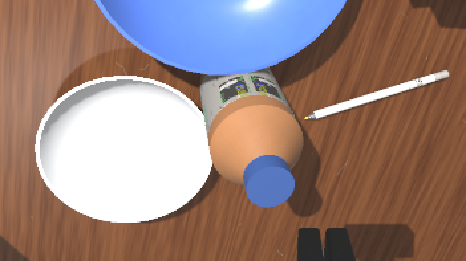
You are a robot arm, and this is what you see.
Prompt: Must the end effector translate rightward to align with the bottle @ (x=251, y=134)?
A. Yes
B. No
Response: B

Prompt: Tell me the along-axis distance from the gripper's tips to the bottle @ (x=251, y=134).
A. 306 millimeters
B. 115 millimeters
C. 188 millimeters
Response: C

